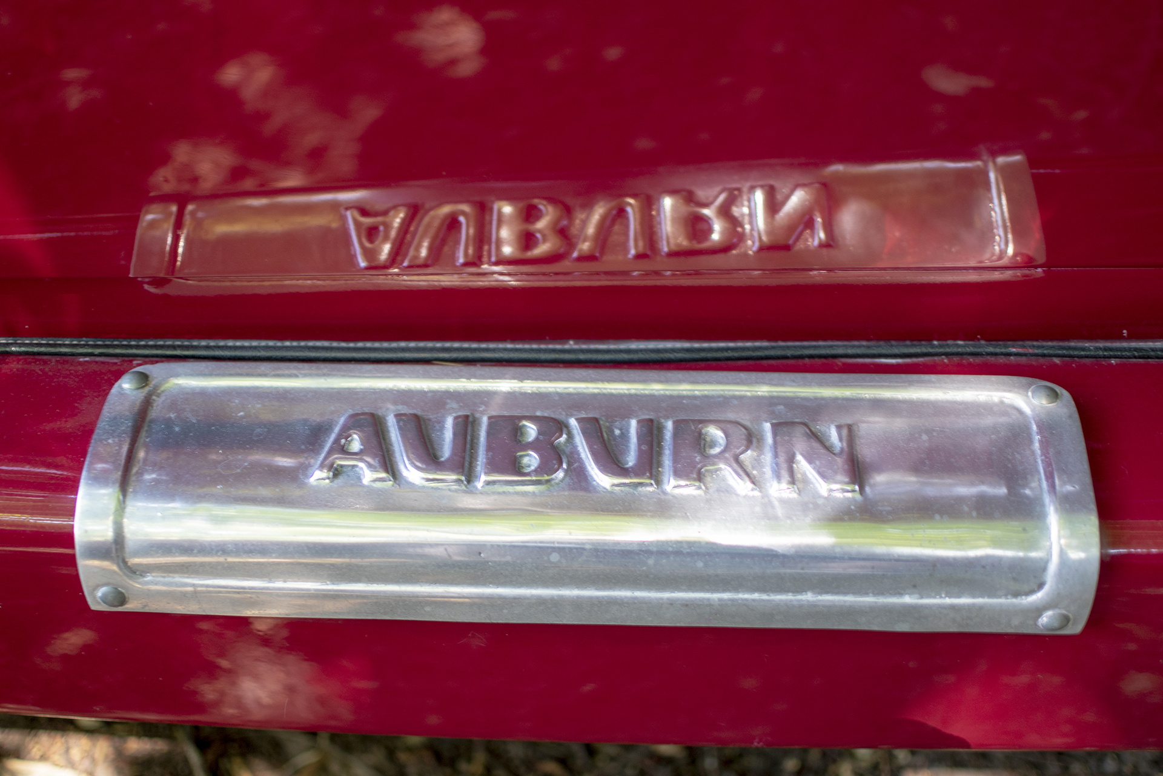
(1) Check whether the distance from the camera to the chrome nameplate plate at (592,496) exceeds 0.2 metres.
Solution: Yep
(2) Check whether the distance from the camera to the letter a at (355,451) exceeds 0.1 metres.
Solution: Yep
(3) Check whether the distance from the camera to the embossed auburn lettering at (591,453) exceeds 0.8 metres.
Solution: Nope
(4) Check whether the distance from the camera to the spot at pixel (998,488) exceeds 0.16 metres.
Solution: Yep
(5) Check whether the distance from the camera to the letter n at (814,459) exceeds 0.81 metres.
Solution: Nope
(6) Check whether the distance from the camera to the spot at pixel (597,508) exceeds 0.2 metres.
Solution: Yep
